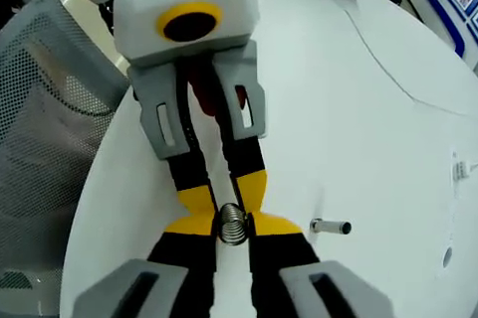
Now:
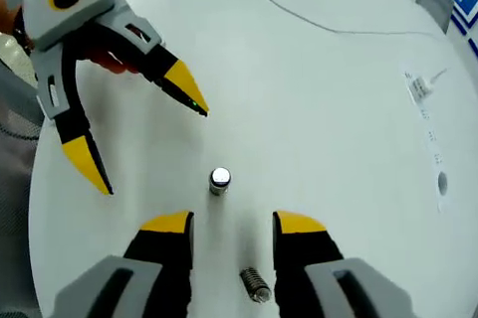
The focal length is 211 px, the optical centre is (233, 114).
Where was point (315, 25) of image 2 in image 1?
[398, 87]
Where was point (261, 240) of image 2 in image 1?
hidden
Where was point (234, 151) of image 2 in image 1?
[316, 197]
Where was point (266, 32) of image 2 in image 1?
[361, 83]
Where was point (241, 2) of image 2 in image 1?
[342, 42]
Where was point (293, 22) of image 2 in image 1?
[382, 79]
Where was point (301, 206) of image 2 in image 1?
[349, 254]
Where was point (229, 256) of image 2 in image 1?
hidden
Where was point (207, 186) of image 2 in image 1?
hidden
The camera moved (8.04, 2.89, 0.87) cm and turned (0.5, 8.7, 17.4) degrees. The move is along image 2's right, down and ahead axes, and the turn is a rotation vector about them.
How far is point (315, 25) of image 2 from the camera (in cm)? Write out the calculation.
Same point in image 1: (398, 87)
Lens distortion: too large to triangulate
Estimated depth ≈ 32.1 cm
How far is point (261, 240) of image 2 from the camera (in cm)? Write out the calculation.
Same point in image 1: hidden, so can't triangulate
Estimated depth ≈ 16.7 cm
